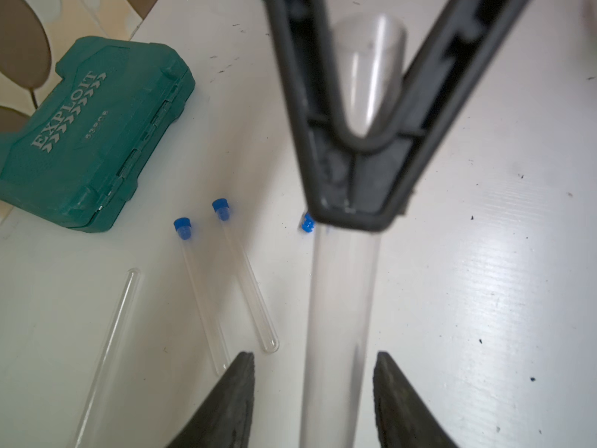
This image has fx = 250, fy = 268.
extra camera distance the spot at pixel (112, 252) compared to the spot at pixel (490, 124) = 1.9 inches
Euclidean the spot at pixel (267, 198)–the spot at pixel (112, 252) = 7.6 inches
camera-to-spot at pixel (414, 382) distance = 7.7 inches
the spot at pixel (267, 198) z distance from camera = 11.3 inches
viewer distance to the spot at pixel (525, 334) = 7.5 inches
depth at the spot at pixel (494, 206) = 9.0 inches
